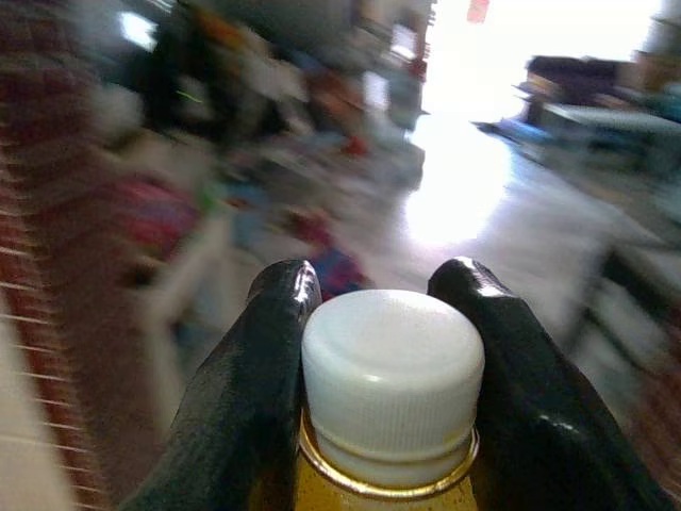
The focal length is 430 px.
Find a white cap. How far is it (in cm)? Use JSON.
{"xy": [394, 359], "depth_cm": 6.0}
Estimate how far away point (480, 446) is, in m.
0.07
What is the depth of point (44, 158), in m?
0.47
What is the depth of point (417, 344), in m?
0.06
